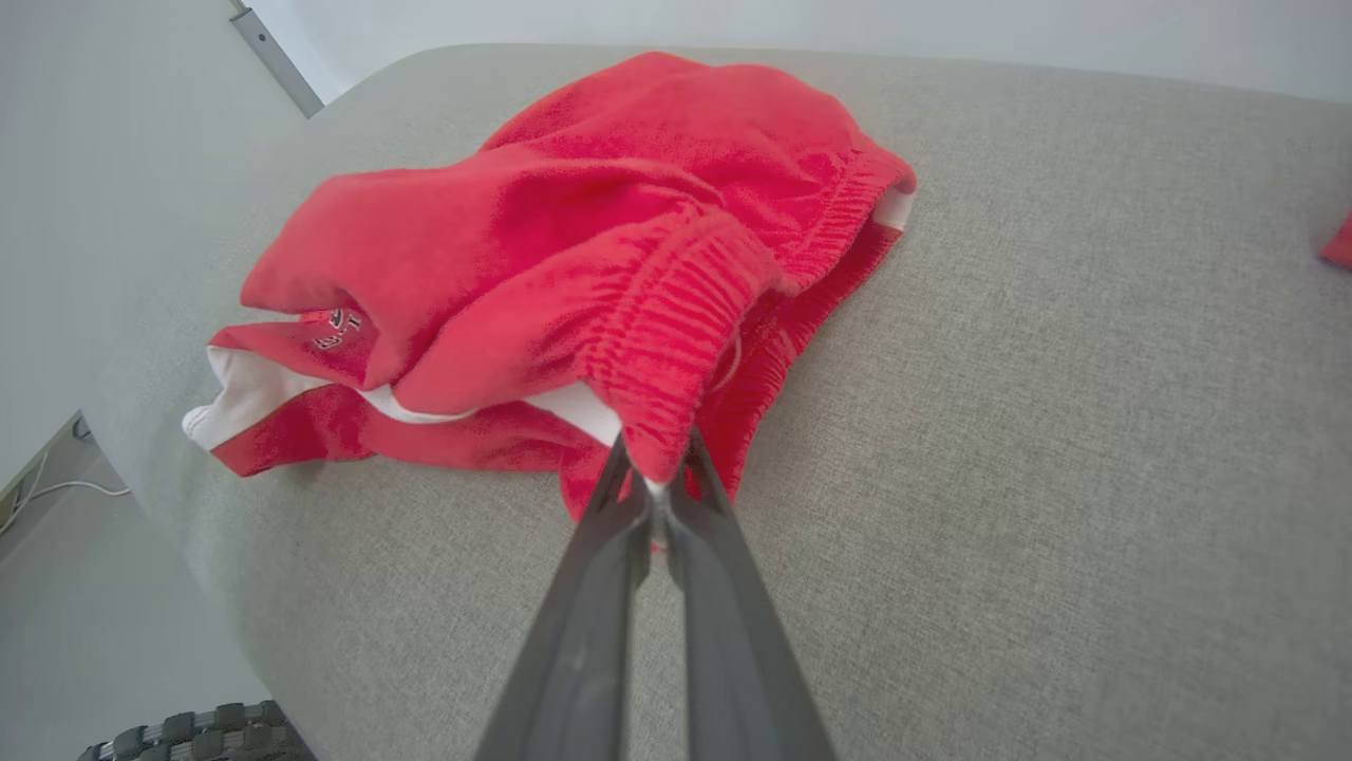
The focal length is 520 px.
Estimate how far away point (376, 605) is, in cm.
19.6
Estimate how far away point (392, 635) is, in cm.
18.8
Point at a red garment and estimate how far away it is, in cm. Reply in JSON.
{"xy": [626, 199], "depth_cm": 15.2}
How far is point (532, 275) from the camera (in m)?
0.13
